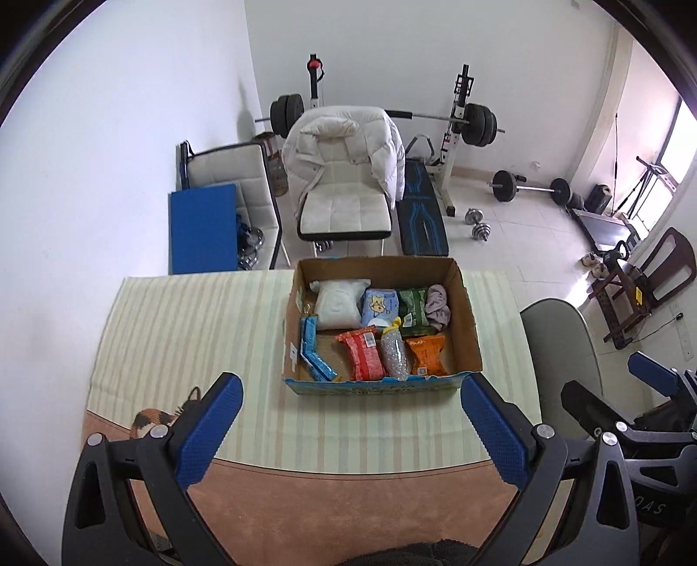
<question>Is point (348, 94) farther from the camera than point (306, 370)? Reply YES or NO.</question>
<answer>YES.</answer>
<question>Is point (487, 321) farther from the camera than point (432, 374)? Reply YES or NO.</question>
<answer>YES.</answer>
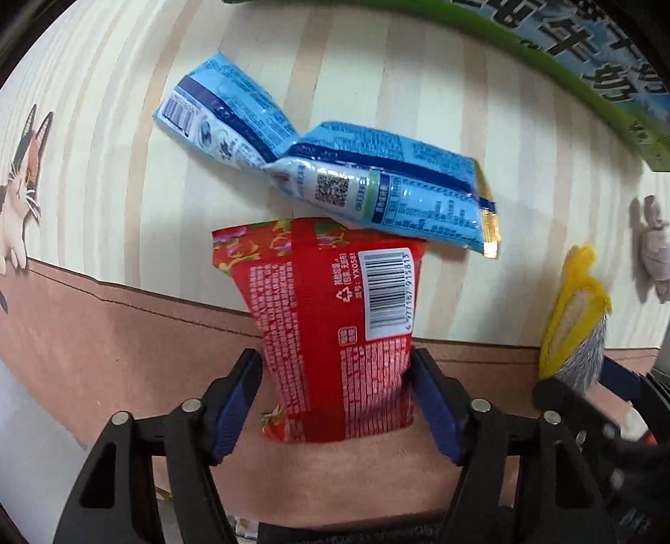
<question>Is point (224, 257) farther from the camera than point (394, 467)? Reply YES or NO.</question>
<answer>NO.</answer>
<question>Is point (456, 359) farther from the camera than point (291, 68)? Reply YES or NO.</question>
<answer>YES.</answer>
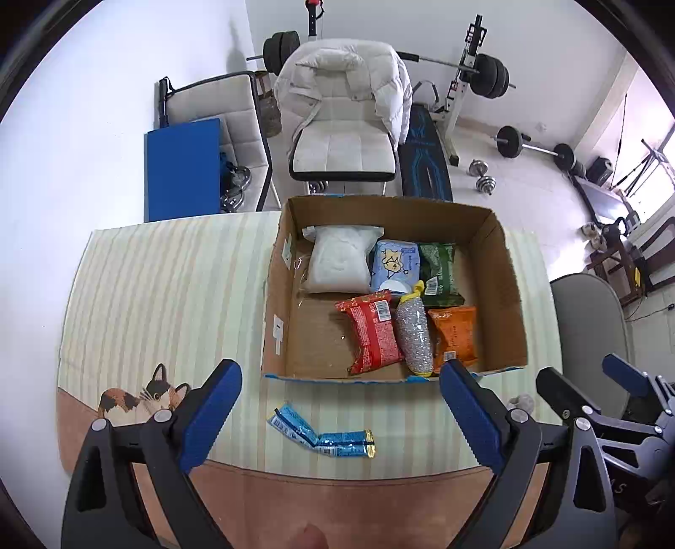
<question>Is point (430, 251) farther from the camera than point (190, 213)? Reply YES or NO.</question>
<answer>NO.</answer>
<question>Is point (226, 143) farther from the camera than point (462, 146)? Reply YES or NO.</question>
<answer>NO.</answer>
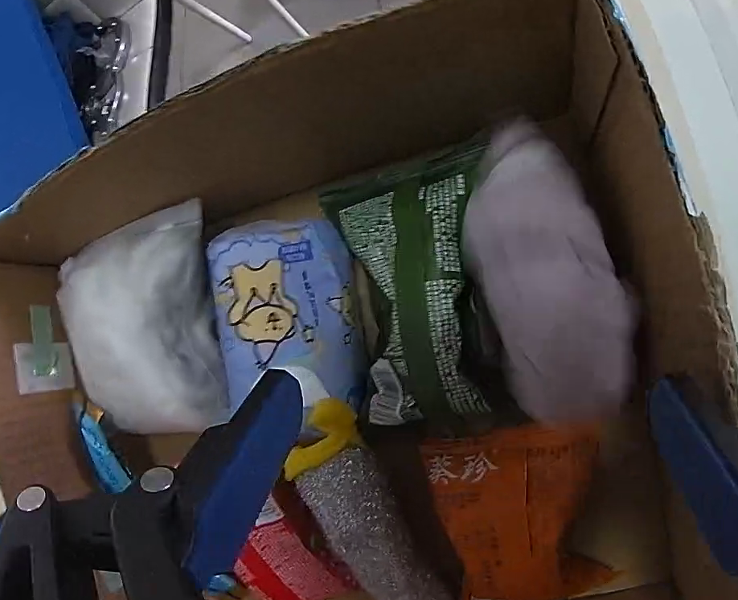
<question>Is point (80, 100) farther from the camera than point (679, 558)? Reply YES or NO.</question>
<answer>YES.</answer>
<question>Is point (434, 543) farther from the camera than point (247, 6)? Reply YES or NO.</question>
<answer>NO.</answer>
